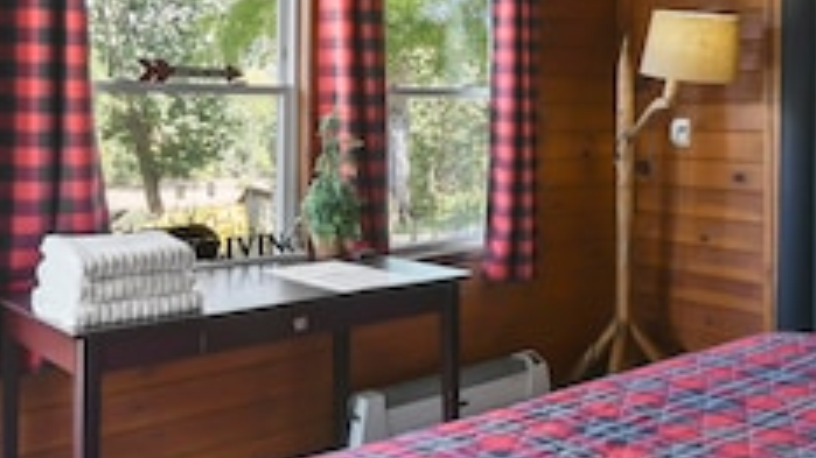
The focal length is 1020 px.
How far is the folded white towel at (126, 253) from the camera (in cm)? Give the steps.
Endpoints: (39, 259), (195, 253)
True span ≈ 39.5 cm
Span in pixels = √((195 − 39)² + (259 − 253)²) = 156 px
Distance from the camera = focal length × true span / span in pixels = 1020 × 39.5 / 156 = 258.3 cm
